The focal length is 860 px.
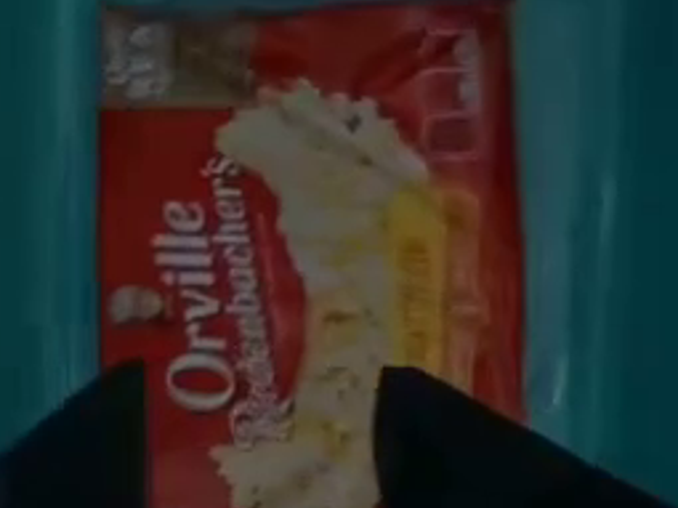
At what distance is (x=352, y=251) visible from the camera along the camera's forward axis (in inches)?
8.28

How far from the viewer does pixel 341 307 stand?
0.21 metres

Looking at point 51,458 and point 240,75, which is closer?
point 51,458

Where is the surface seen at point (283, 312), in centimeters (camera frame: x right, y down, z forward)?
(-1.4, 1.4, 20.6)

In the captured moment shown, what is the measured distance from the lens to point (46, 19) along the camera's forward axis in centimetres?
19.6

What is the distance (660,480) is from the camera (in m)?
0.20

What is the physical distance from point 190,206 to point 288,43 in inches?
1.83

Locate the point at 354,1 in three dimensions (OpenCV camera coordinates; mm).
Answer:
(3, -62, 214)

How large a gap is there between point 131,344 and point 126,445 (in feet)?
0.39

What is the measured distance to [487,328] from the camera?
0.22m

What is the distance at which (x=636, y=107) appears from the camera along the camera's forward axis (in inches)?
8.44

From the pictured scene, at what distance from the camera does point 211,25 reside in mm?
208

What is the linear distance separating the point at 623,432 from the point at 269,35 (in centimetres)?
12.9

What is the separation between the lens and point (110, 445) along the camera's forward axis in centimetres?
7.8

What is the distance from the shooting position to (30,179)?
19.6 cm

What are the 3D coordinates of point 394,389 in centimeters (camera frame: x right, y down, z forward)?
(0.6, 1.5, 10.0)

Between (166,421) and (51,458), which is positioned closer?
(51,458)

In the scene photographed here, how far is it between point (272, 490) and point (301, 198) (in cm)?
7.0

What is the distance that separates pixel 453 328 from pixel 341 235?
0.04m

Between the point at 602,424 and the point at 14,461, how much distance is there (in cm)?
17.9

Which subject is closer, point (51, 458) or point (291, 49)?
point (51, 458)
